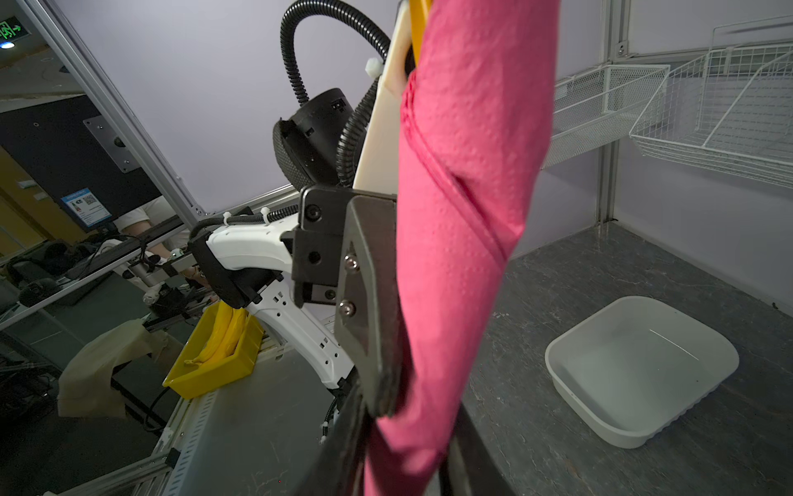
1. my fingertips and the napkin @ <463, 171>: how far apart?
About 7.5 centimetres straight-line.
